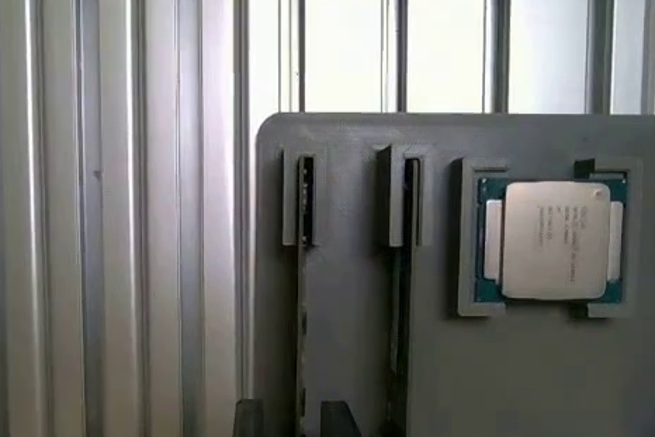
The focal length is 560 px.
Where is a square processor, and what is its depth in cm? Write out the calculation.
Location: (550, 232)
Opposite edges: (481, 238), (621, 240)
Apparent size = sqrt((621 - 481)^2 + (240 - 238)^2) = 140 px
Actual size: about 4.9 cm
Depth = focal length * actual size / apparent size = 560 * 4.9 / 140 = 19.6 cm
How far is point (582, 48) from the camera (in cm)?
21.2
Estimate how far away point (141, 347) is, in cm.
22.4
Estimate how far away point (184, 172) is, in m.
0.221
